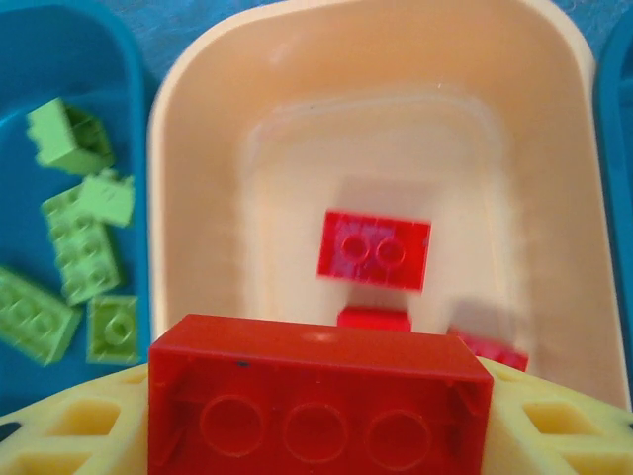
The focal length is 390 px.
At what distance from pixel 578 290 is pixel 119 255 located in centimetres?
22.2

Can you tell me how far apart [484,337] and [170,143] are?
0.17m

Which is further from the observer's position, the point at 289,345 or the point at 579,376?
the point at 579,376

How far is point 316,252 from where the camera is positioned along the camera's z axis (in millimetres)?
202

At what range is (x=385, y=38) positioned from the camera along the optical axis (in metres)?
0.17

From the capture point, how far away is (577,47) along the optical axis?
0.13m

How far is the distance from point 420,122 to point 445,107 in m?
0.01

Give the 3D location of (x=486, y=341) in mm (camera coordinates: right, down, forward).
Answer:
(74, 48, 171)

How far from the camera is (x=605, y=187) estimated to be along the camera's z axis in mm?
122

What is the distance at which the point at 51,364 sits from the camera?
224mm

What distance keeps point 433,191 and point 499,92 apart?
0.173 feet

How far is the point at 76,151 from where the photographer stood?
0.20 metres

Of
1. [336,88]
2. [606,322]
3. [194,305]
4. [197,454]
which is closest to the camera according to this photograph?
[197,454]

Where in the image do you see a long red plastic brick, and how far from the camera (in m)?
(322, 411), 0.065 m

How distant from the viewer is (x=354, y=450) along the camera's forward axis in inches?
2.54

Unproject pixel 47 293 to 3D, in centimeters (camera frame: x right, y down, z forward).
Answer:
(-15.7, 3.4, 22.1)

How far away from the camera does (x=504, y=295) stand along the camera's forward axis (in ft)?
0.60

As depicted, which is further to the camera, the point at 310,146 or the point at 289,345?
the point at 310,146
